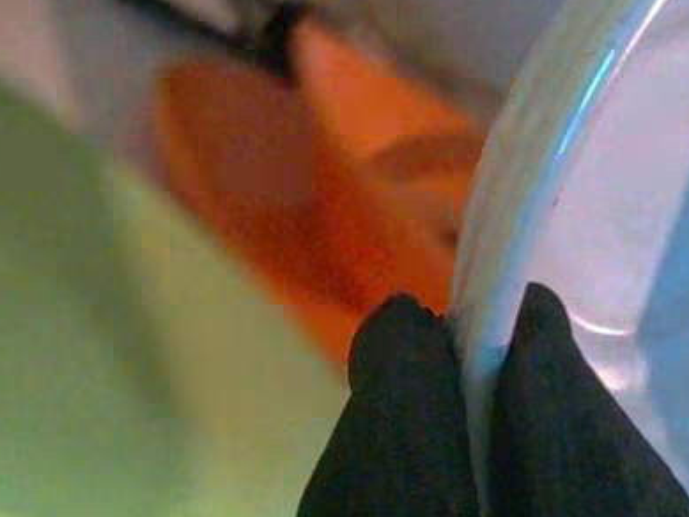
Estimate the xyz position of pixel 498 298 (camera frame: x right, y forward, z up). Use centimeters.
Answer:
(1.6, 7.2, -0.4)

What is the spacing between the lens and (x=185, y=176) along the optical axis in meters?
0.254

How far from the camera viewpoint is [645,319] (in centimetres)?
14.6

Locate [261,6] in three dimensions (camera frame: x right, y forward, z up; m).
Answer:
(-0.052, 0.458, 0.159)

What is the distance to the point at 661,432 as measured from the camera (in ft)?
0.496

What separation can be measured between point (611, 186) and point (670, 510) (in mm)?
77

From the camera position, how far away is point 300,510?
0.066 metres

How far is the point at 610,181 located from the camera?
0.410ft

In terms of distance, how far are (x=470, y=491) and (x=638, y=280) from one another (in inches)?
3.64

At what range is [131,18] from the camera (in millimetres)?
337

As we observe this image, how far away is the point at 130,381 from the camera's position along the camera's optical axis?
0.596 feet

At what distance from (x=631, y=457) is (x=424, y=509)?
2.0 cm

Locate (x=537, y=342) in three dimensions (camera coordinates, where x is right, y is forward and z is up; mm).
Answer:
(21, 75, -9)

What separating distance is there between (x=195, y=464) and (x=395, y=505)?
12.6 cm

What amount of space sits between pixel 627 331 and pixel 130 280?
13.7 cm

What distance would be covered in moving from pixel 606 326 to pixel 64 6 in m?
0.263

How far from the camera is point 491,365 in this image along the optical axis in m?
0.075

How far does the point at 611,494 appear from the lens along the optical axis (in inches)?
2.39
